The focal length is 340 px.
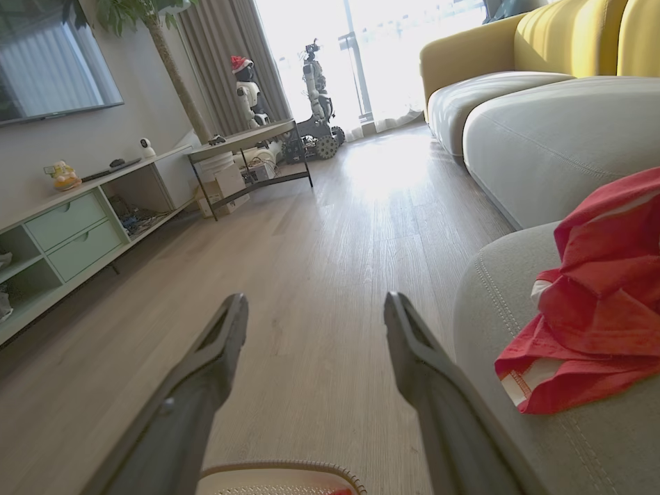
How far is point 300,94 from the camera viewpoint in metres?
3.550

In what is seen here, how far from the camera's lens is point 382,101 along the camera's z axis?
3.563 m

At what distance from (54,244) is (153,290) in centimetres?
45.1

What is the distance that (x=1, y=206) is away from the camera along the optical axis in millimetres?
1529

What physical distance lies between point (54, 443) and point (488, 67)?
2.949m

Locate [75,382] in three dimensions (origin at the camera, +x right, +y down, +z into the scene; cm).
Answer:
(-82.5, 44.0, 106.8)

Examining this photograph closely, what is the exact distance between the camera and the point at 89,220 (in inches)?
62.77

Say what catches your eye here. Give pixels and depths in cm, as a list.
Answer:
- seat (633, 443): 22.0 cm

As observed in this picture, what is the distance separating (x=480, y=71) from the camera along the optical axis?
95.73 inches

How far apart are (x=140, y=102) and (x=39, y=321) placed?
69.14 inches

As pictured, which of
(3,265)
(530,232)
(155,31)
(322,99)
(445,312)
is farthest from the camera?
(322,99)

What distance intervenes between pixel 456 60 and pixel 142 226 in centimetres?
237.2

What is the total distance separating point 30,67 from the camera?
1.775 meters

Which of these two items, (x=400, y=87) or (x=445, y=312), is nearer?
(x=445, y=312)

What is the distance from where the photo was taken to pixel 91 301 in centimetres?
165.8

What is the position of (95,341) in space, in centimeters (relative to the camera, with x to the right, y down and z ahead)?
(-90.4, 36.3, 128.2)

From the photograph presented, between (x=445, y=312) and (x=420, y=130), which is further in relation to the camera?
(x=420, y=130)

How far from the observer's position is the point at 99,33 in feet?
7.656
